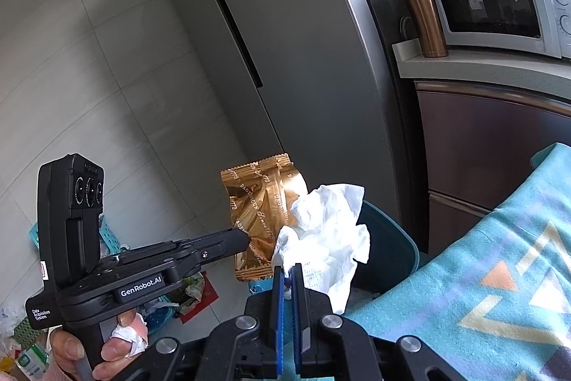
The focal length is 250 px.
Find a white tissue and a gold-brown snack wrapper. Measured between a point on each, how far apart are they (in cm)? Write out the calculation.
White tissue: at (327, 241), depth ≈ 15.3 cm
Gold-brown snack wrapper: at (263, 188), depth ≈ 20.9 cm
Difference across the image ≈ 5.7 cm
Depth difference = 20.9 − 15.3 = 5.6 cm
Straight-line distance = √(difference across the image² + depth difference²) = √(5.7² + 5.6²) = 8.0 cm
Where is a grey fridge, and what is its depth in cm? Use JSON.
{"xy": [291, 15], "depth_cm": 50.2}
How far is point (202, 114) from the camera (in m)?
1.184
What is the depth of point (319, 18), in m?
0.454
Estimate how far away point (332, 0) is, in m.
0.393
